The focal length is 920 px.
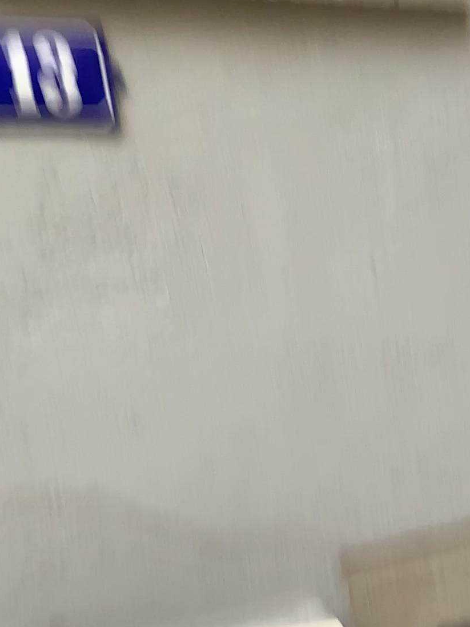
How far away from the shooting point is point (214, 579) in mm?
1190

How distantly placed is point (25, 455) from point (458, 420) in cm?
64

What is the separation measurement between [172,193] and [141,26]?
27 centimetres

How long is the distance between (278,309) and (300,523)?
30 cm

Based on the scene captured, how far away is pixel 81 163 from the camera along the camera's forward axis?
50.4 inches

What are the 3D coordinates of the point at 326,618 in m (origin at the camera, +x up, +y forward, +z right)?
(-0.39, 1.19, 0.12)

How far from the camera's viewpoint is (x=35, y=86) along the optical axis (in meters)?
1.28

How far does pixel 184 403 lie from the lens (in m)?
1.24

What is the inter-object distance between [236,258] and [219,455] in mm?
285

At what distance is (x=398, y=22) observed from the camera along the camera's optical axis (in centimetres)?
156

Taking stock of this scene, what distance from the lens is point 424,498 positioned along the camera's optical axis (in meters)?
1.33

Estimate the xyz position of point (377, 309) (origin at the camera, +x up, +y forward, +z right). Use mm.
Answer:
(6, 1389, 216)

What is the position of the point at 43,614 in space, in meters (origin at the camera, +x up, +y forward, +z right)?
(-0.35, 1.10, -0.23)

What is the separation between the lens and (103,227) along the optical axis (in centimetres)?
127

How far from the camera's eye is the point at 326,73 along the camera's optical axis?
147 cm

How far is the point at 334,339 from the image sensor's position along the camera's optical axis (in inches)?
53.1
